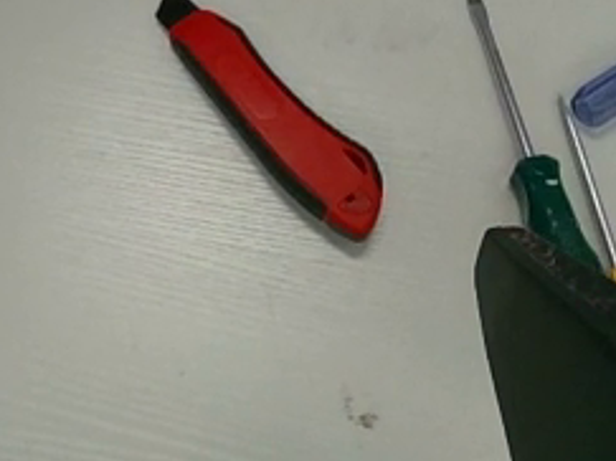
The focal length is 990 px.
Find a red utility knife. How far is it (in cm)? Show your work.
Position in the image: (277, 117)
Endpoints: (158, 10), (376, 219)
Span in pixels = sqrt((376 - 158)**2 + (219 - 10)**2) = 302 px
Real span ~ 15.4 cm
Depth = focal length * real span / span in pixels = 990 * 15.4 / 302 = 50.5 cm
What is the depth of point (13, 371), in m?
0.447
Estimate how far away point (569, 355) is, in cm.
11.2
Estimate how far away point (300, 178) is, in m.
0.460
